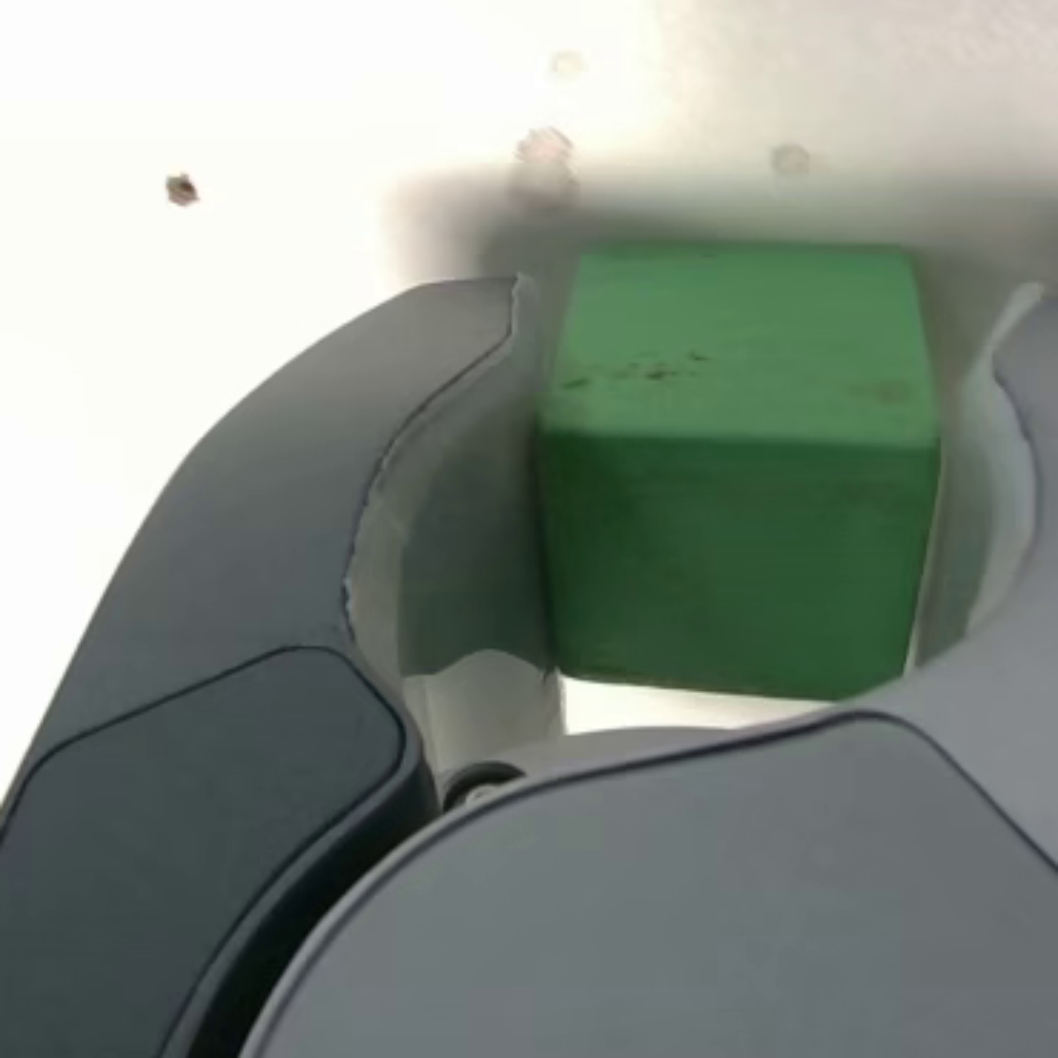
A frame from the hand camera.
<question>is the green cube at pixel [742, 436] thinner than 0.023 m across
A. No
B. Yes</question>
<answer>A.</answer>
